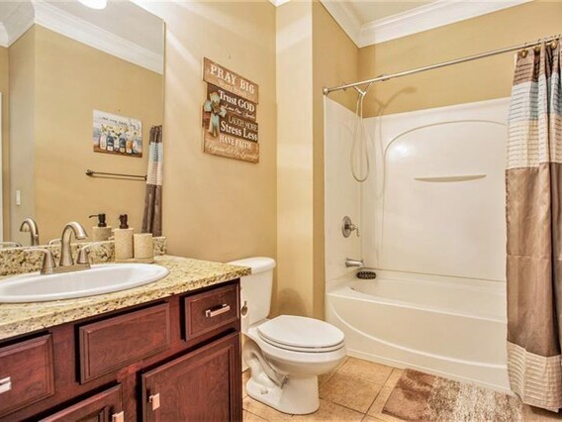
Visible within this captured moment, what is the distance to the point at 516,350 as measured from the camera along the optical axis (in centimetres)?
170

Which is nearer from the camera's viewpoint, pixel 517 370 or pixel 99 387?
pixel 99 387

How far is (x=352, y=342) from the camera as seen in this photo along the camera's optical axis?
7.45ft

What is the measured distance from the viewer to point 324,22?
2.37 metres

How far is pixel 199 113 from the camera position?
1797 millimetres

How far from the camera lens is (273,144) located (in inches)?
92.4

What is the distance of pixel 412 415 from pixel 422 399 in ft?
0.54

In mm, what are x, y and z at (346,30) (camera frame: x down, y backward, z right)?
(-1509, -2709, 553)

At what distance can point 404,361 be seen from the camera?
2.08 metres

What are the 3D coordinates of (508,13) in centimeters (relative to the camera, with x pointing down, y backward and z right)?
(-148, -240, 170)

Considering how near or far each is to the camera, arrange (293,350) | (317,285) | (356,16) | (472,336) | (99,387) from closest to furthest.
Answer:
(99,387) → (293,350) → (472,336) → (317,285) → (356,16)

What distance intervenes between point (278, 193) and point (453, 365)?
5.09 feet

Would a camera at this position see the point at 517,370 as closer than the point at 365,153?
Yes

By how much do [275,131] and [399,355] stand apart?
173 cm

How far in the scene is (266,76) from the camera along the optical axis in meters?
2.29

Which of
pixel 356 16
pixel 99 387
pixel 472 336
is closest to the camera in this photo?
pixel 99 387

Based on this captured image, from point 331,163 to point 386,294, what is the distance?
1197 millimetres

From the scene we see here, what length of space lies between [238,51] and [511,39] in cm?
203

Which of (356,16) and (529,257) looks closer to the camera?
(529,257)

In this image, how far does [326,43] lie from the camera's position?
7.86 ft

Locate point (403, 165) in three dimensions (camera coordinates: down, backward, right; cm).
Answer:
(-39, -278, 105)

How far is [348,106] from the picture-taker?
2.73 m

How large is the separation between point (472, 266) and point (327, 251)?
1147mm
